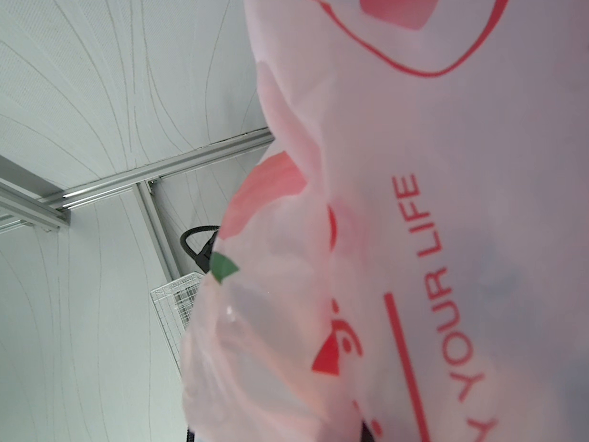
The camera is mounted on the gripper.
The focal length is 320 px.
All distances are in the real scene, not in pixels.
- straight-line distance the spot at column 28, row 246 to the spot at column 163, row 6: 57.0 cm
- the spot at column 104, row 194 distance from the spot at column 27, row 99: 29.1 cm
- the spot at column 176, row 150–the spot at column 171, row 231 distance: 17.1 cm
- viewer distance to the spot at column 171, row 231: 78.8 cm
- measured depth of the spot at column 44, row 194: 72.7 cm
